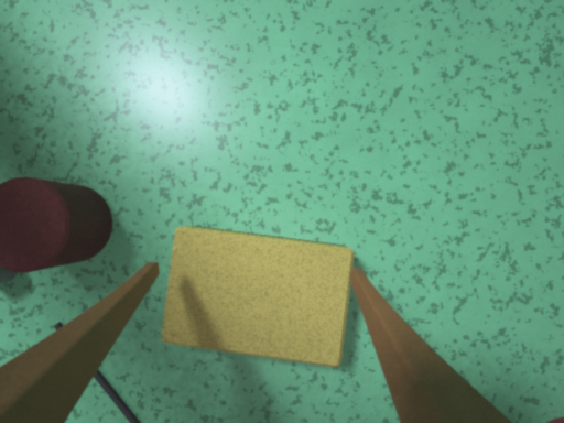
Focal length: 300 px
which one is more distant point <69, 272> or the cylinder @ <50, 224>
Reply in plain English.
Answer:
Comparing point <69, 272> with the cylinder @ <50, 224>, the object at greater depth is point <69, 272>.
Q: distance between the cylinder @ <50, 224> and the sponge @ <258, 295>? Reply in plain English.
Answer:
The distance from the cylinder @ <50, 224> to the sponge @ <258, 295> is 11.4 centimeters.
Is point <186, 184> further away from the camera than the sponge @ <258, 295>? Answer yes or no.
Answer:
yes
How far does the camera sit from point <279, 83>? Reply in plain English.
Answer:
The range from the camera to point <279, 83> is 19.2 centimeters.
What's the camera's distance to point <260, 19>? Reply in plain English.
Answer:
The estimated depth of point <260, 19> from the camera is 19.4 centimeters.
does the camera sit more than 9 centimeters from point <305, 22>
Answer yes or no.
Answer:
yes
